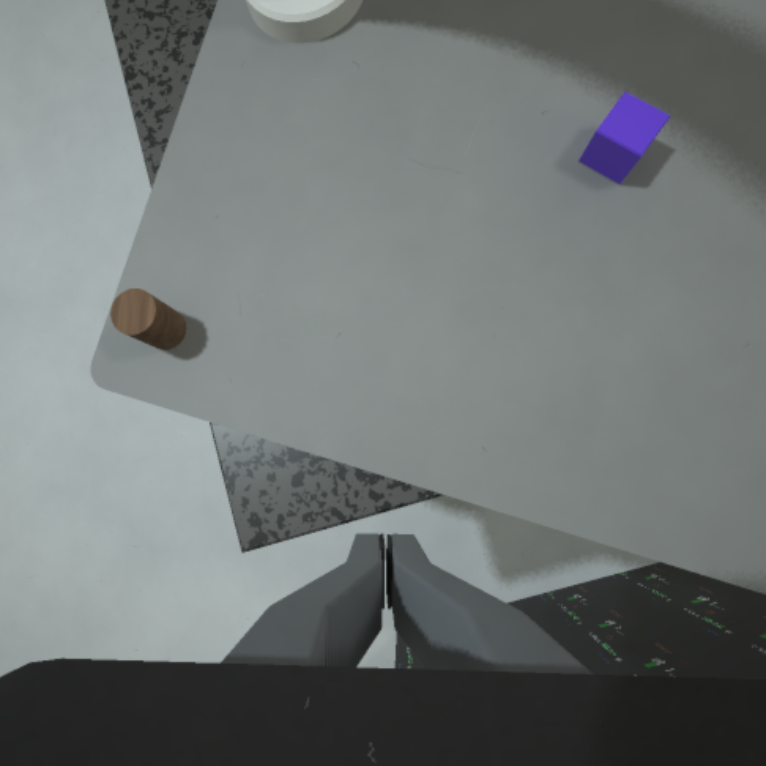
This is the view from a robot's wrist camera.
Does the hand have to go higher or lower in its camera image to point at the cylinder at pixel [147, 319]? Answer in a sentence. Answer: To be aimed dead at the cylinder at pixel [147, 319], I should move in my camera view up.
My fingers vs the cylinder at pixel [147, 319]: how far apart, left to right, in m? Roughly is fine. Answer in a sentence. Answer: To line the gripper up with the cylinder at pixel [147, 319], it needs to move 0.14 m to the left.
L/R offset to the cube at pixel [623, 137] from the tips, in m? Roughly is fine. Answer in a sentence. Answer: Centering the tool tip on the cube at pixel [623, 137] calls for a sideways translation of 0.14 m to the right.
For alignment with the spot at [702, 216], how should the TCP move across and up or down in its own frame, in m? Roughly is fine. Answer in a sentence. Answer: The lateral and vertical move bringing the gripper in line with the spot at [702, 216] is 0.20 m to the right and 0.17 m up.
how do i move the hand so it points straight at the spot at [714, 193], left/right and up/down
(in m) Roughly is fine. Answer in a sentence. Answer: To line the gripper up with the spot at [714, 193], it should move 0.21 m to the right and 0.19 m up.
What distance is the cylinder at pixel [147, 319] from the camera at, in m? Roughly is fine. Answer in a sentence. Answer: From the viewpoint of this photo, the cylinder at pixel [147, 319] is 0.29 m away.
